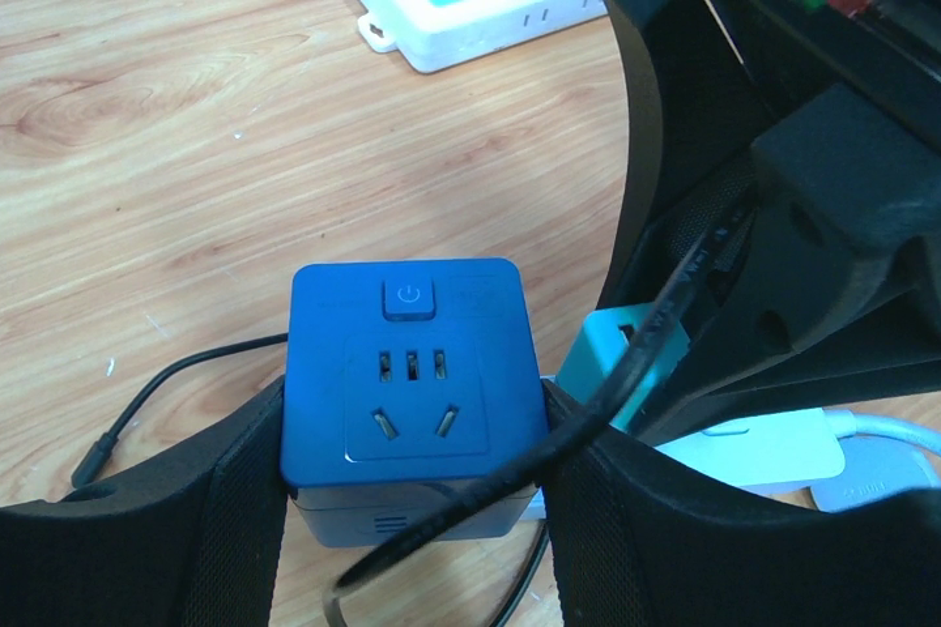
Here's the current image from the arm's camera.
After rotating the image 180 degrees, does the teal plug appear to the left of the blue cube socket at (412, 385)? Format: JSON
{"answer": "yes"}
If a divider were set up midway between the teal plug and the blue cube socket, which compartment would the teal plug end up in, from the camera's view: right or left? Format: JSON
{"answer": "right"}
